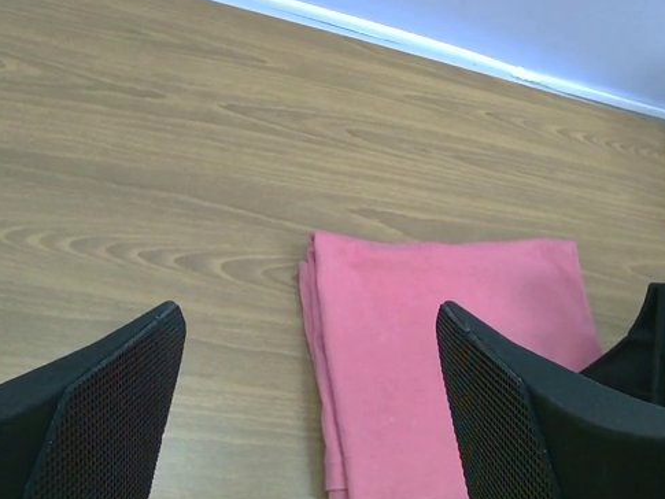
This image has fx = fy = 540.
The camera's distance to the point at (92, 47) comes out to 19.5 inches.
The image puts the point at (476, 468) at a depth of 4.4 inches.
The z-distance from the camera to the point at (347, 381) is 15.7 inches.
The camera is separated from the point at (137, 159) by 17.7 inches.
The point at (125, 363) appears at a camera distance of 4.3 inches.
